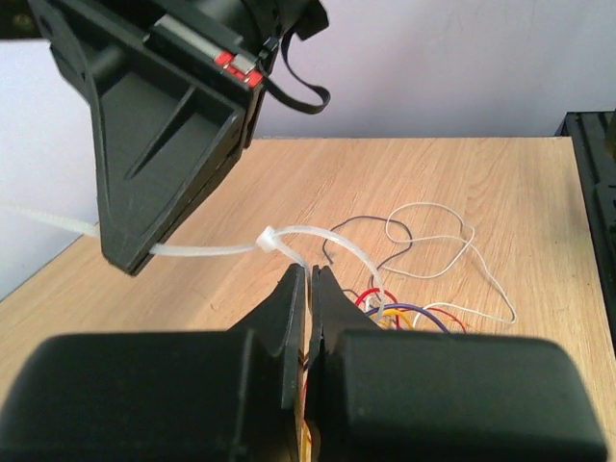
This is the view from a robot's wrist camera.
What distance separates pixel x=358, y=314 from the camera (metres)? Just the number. 0.092
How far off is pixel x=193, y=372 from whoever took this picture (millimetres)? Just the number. 32
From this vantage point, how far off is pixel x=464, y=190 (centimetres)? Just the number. 50.3
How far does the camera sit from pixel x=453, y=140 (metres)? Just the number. 0.611
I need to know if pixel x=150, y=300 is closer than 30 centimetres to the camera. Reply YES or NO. NO.
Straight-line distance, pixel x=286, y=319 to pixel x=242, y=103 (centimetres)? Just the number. 10.5
